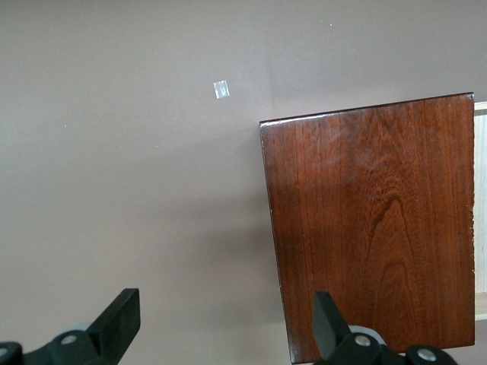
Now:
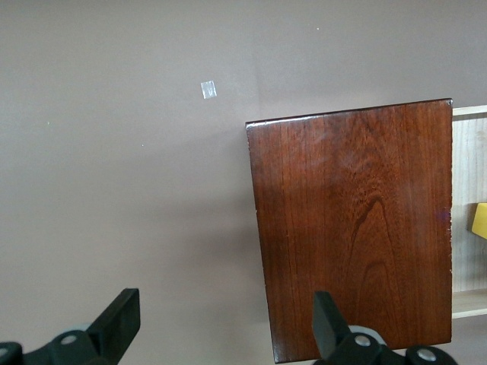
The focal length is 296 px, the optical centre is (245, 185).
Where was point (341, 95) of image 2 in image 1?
[355, 92]
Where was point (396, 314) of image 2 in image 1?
[416, 315]
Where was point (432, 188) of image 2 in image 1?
[453, 186]
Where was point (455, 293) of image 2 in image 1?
[478, 293]
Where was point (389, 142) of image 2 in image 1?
[407, 139]
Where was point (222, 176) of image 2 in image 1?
[236, 175]
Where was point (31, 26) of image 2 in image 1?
[49, 32]
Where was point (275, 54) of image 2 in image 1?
[287, 52]
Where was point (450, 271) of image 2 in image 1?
[473, 271]
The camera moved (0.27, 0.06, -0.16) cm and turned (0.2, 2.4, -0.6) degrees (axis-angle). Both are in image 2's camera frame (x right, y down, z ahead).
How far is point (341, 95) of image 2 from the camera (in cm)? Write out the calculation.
Match in image 1: (355, 92)
Lens distortion: small
Corrected for the turn = (355, 92) rotated by (-0.2, -2.4, 0.6) degrees = (342, 96)
Parallax in x = 342 − 341 = 1 px, too small to triangulate
Depth ≈ 56.0 cm
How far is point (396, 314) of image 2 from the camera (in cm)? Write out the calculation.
Match in image 1: (416, 315)
Lens distortion: small
Corrected for the turn = (416, 315) rotated by (-0.2, -2.4, 0.6) degrees = (399, 315)
Parallax in x = 399 − 396 = 3 px, too small to triangulate
Depth ≈ 40.8 cm
